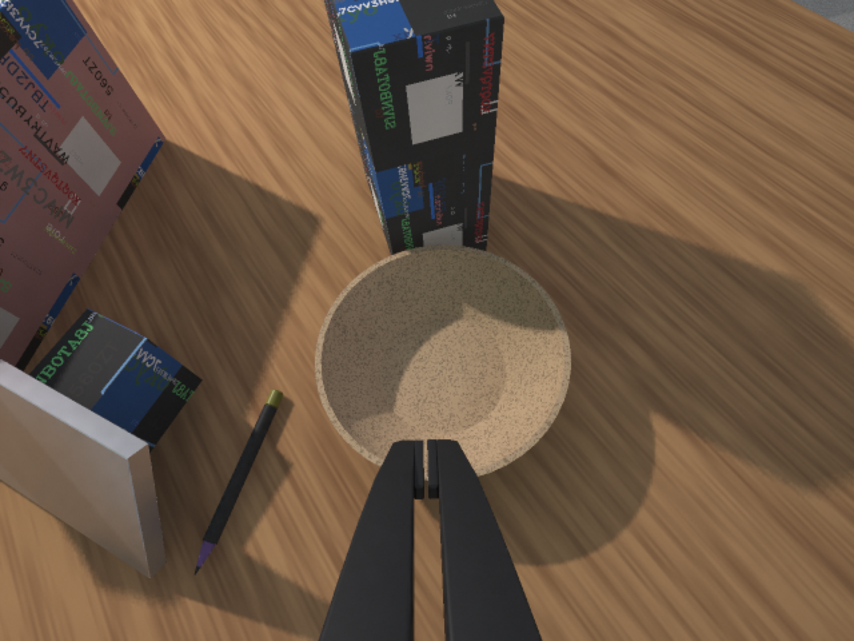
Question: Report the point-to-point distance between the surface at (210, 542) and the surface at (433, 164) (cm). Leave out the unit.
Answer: 25.5

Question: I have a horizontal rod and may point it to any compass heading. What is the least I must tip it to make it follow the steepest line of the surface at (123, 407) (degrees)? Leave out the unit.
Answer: 90

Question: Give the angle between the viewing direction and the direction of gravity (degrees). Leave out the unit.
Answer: 28

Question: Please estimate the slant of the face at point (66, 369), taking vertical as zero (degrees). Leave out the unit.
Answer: 90

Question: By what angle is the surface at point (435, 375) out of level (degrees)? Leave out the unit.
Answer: 0

